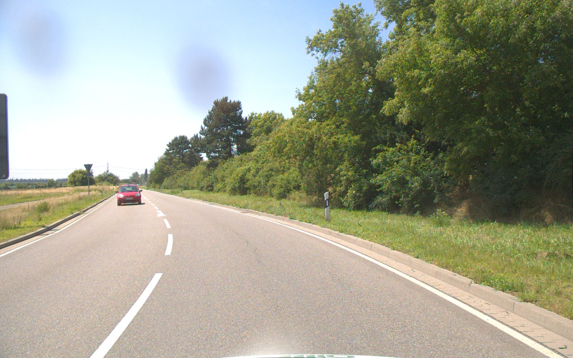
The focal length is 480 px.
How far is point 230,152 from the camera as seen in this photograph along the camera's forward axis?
69771 mm

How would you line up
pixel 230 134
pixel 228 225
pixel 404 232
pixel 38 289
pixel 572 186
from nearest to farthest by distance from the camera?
pixel 38 289
pixel 404 232
pixel 572 186
pixel 228 225
pixel 230 134

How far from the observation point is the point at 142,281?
757 centimetres

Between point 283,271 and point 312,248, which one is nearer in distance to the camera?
point 283,271

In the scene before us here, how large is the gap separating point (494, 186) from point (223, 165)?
4904cm

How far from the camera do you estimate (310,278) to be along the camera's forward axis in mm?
7685

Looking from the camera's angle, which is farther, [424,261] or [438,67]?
[438,67]

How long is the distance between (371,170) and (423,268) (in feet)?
50.4

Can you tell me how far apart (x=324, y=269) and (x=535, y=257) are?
3.55 m

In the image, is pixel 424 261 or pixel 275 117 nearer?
pixel 424 261

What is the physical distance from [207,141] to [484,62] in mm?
55147

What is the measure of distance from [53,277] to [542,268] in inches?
315

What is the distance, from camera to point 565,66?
43.4ft

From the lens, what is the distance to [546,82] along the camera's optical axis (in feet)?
42.4

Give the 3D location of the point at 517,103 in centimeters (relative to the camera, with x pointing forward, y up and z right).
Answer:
(1647, 235, 774)

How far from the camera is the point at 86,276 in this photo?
8247 mm

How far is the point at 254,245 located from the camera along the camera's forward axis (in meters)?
11.5

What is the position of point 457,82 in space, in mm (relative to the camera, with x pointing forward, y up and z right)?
(15983, 2958, 5517)

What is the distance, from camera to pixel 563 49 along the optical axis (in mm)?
12770

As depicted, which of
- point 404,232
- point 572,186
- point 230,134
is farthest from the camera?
point 230,134

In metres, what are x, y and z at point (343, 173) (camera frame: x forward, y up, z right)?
(22.09, 0.10, 2.41)

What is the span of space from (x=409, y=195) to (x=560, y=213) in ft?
19.6

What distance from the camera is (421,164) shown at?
1935 centimetres
